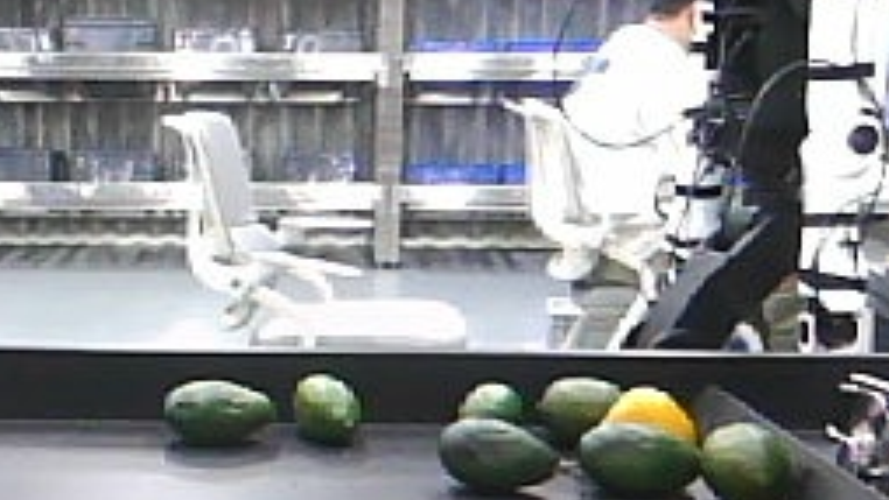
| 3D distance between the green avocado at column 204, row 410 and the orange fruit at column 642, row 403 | 36.7 centimeters |
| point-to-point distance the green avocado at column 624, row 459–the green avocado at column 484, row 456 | 10.9 centimeters |
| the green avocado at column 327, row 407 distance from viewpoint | 149.9 centimeters |
